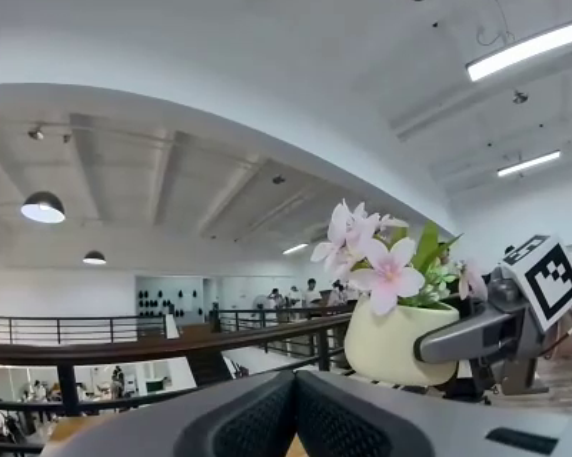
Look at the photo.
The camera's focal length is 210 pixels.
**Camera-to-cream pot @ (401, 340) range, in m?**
About 0.17 meters.

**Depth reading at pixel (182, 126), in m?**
About 1.22 meters.

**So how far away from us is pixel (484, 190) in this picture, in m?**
About 4.20 meters.

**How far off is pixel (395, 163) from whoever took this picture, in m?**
About 2.79 meters.

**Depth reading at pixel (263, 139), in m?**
About 1.43 meters.

